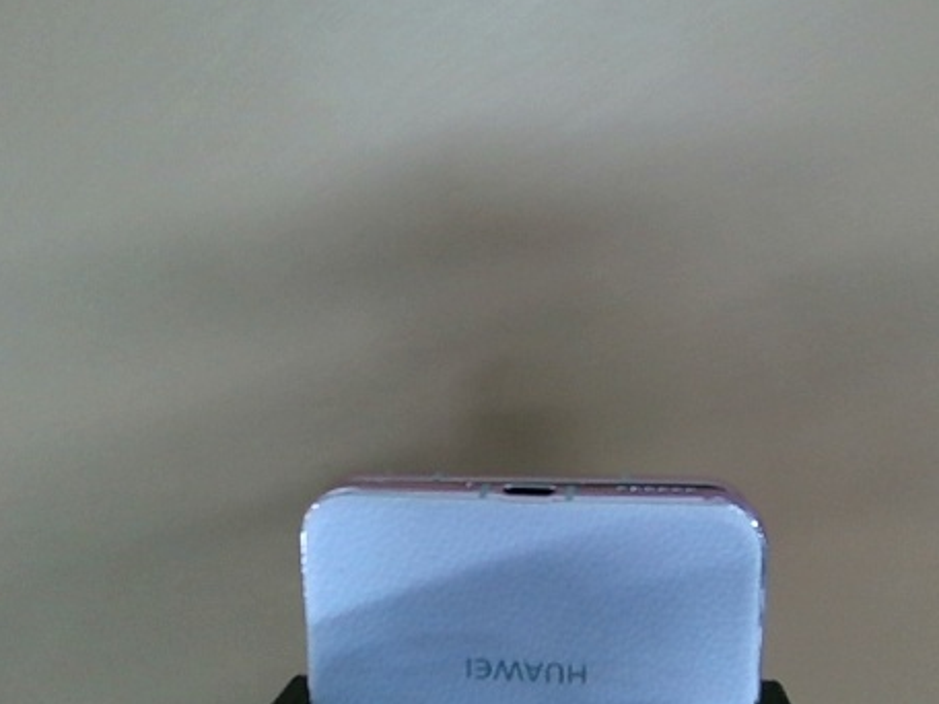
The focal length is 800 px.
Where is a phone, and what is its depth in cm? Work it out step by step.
Pixel: (532, 651)
Endpoints: (311, 683), (758, 683)
Size in pixels = 758 - 311 = 447 px
Physical size ≈ 7.3 cm
Distance from the camera = focal length · physical size / size in pixels = 800 · 7.3 / 447 = 13.1 cm
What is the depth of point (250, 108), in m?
0.207
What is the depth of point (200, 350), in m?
0.227
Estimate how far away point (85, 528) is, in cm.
24.0
